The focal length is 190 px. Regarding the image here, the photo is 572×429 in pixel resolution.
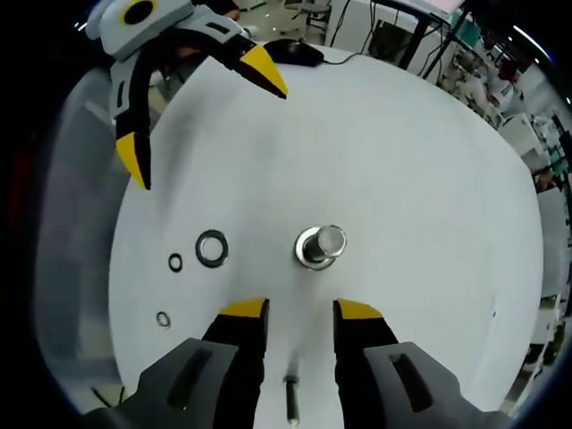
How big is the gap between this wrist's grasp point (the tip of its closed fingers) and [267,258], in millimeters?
52

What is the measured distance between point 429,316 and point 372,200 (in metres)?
0.151

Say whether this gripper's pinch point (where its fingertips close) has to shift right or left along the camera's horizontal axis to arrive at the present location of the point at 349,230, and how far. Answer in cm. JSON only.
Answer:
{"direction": "right", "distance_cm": 4.8}

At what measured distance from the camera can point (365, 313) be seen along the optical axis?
80 mm

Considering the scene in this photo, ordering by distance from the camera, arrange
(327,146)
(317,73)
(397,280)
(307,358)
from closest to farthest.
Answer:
1. (307,358)
2. (397,280)
3. (327,146)
4. (317,73)

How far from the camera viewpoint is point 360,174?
0.611 feet

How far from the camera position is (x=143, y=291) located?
14.5 cm

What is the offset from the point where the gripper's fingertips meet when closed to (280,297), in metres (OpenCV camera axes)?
(-0.015, 0.007, 0.028)

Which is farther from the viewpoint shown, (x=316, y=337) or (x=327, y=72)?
(x=327, y=72)

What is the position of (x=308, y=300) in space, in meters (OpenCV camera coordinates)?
(0.014, 0.072, 0.154)

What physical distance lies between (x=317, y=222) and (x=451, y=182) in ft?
0.683

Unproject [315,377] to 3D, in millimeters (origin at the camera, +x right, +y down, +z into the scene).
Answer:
(21, 153, 133)

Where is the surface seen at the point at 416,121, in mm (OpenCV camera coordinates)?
(190, -149, 217)

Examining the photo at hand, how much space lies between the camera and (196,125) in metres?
0.196

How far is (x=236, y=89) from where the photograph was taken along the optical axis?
21.4 centimetres

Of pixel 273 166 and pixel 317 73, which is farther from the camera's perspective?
pixel 317 73

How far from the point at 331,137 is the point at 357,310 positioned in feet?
0.584

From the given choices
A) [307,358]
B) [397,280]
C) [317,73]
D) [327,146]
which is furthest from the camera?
[317,73]

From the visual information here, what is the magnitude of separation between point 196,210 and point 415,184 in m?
0.242

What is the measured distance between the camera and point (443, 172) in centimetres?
19.6

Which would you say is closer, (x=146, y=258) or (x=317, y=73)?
(x=146, y=258)

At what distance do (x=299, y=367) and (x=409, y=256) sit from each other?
6.08 inches

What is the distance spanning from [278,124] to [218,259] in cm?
15.8

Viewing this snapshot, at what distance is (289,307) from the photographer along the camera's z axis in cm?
15.2

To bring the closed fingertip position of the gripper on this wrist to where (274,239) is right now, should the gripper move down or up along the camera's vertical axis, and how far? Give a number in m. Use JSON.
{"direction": "up", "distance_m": 0.042}

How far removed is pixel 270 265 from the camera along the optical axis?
16.0 cm

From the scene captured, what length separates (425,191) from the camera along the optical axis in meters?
0.186
